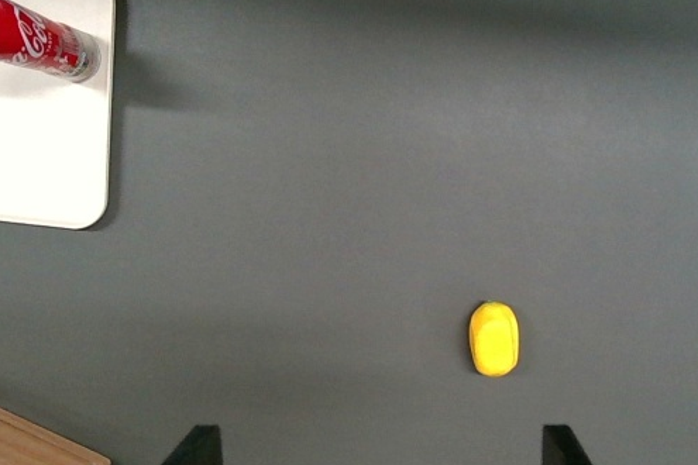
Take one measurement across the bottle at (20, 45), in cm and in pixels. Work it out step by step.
Real size ~ 4.7 cm
Endpoints: (14, 64), (31, 12)
Size in pixels = sqrt((31 - 14)**2 + (64 - 12)**2) = 55 px
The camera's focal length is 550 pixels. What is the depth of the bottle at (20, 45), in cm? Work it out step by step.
Distance = focal length * real size / size in pixels = 550 * 4.7 / 55 = 47.0 cm
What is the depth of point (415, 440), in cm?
60.7
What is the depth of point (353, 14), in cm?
55.3
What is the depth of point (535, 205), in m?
0.577
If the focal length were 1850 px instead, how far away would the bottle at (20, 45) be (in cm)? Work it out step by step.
Distance = focal length * real size / size in pixels = 1850 * 4.7 / 55 = 158.1 cm
